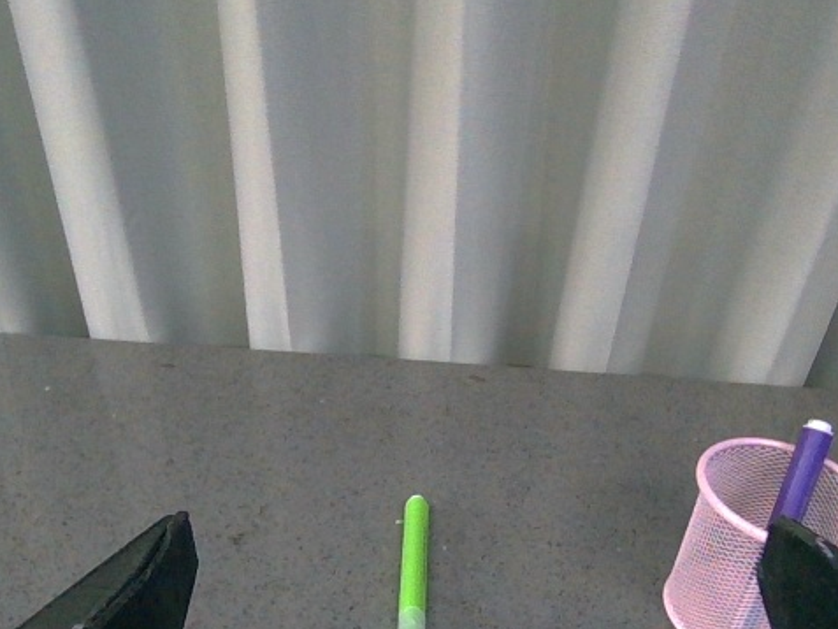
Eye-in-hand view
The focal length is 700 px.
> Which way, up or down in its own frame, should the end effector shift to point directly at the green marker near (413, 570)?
down
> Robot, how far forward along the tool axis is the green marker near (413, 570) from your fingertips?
about 9.4 inches
